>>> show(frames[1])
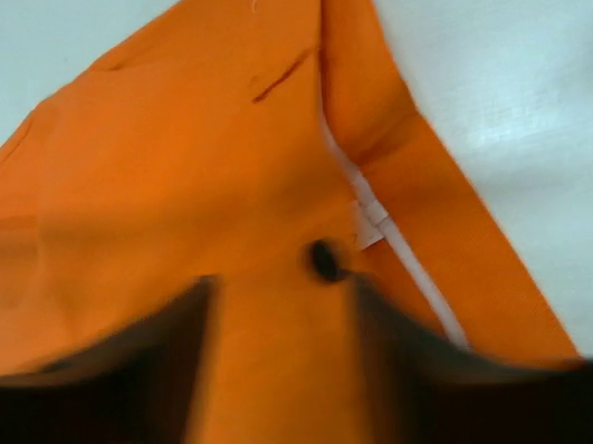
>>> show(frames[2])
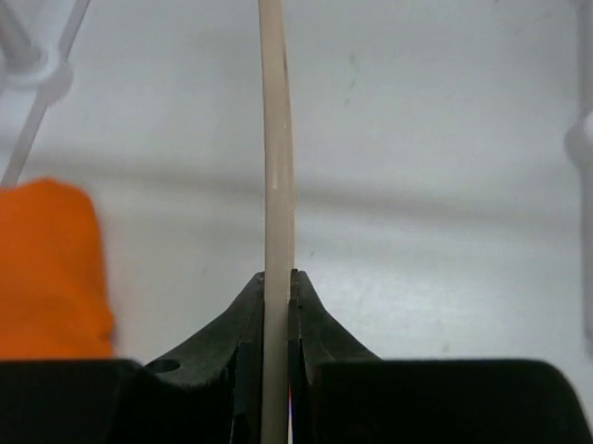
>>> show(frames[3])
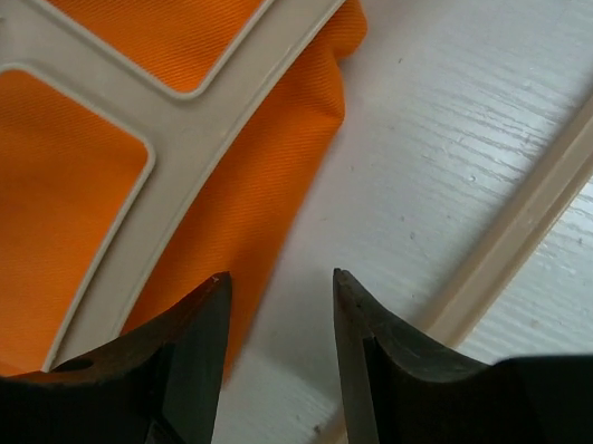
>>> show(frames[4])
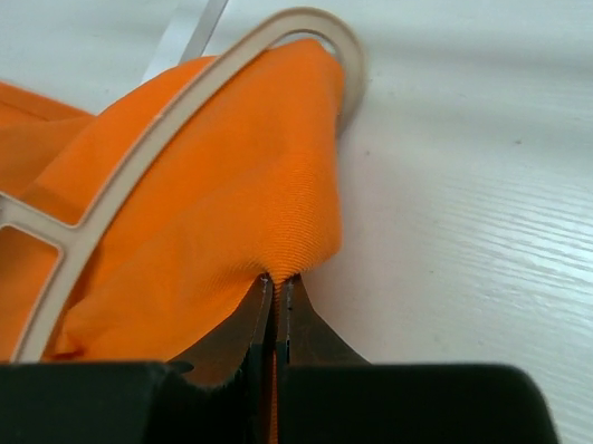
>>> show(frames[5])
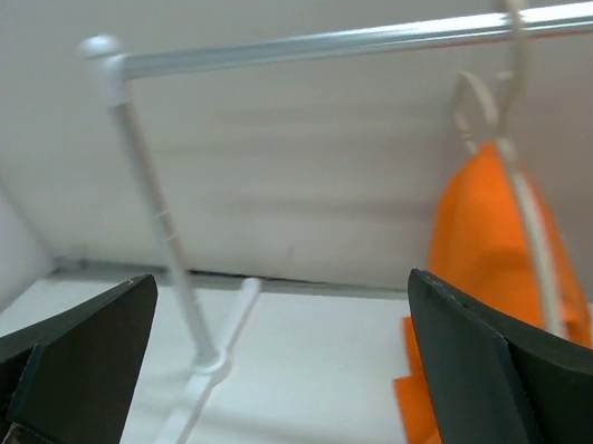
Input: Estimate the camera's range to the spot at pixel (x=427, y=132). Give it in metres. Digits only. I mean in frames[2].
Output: 0.403
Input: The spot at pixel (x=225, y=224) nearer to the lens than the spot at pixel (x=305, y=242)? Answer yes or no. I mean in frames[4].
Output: no
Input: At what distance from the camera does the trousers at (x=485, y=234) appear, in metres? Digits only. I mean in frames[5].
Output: 0.379
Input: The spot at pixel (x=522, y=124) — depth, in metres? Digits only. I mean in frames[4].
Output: 0.251
